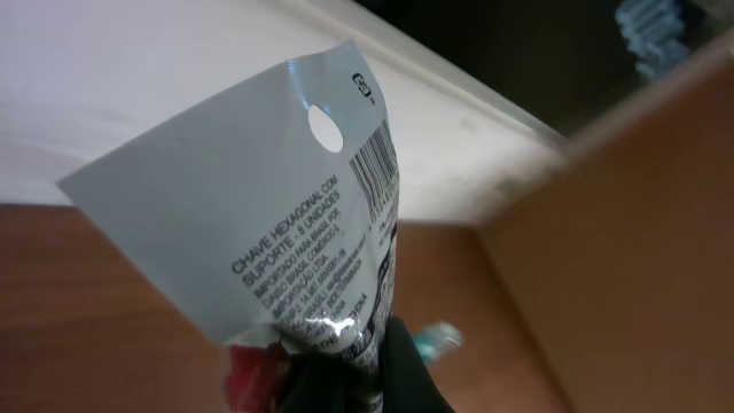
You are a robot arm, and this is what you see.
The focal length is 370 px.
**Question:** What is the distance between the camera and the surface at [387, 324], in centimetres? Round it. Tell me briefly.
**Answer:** 9 cm or so.

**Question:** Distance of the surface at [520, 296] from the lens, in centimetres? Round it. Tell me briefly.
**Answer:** I'd say 113 cm.

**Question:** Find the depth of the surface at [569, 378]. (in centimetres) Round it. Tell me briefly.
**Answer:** That's 102 cm.

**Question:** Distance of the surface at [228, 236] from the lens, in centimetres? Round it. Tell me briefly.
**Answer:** I'd say 6 cm.

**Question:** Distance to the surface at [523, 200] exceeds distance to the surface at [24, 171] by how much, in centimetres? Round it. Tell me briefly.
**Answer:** Looks like 71 cm.

